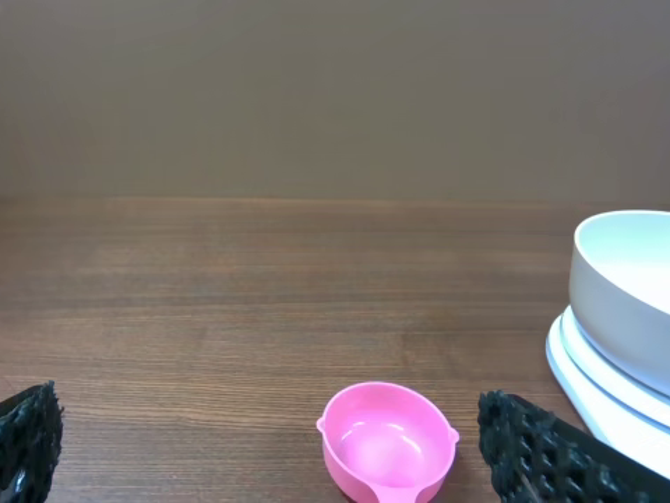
distance gripper fingertips→the pink scoop seen at column 387, row 440?
0.208 m.

how much further does the gripper need to advance to be level with the bowl seen at column 659, row 280
0.225 m.

Compute the lateral displacement of the bowl seen at column 659, row 280 from the center of the fingertips.
Right by 0.286 m.

How far does the TCP still need to travel forward to reach the level of the scale seen at column 616, row 384?
0.145 m.

